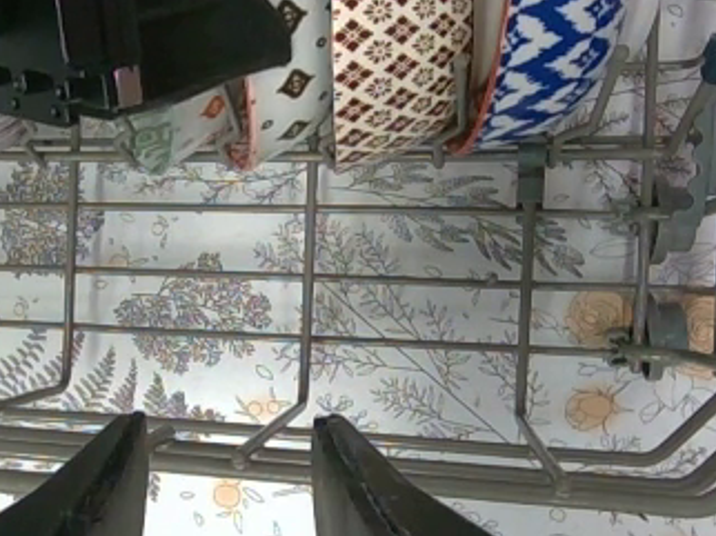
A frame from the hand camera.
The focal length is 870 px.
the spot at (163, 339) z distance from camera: 41.0 cm
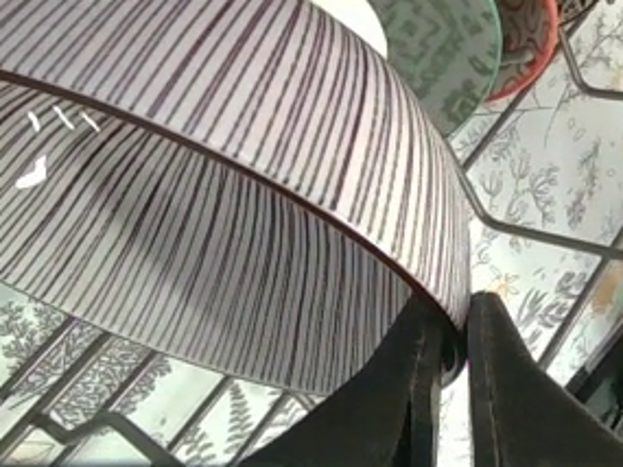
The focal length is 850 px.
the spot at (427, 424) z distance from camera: 8.6 cm
